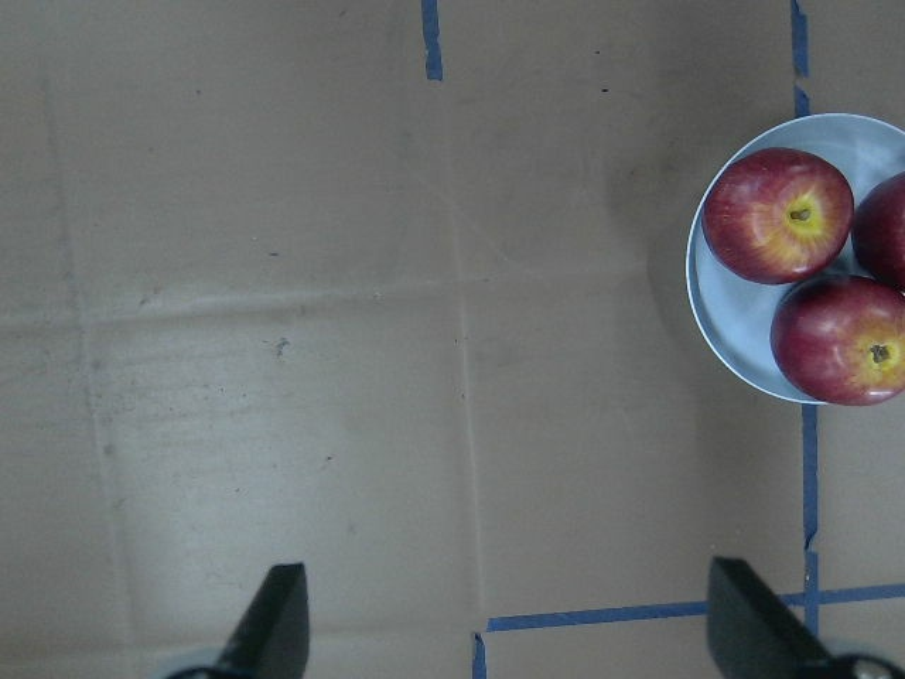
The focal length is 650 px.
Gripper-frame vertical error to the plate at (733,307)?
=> 5.4 centimetres up
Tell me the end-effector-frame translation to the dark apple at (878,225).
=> 23.5 centimetres to the right / 10.4 centimetres up / 23.0 centimetres forward
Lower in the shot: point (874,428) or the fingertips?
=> the fingertips
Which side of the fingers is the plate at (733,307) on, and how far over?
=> 16.5 centimetres to the right
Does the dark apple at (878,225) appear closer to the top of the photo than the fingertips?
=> yes
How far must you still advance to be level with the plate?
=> 26.6 centimetres
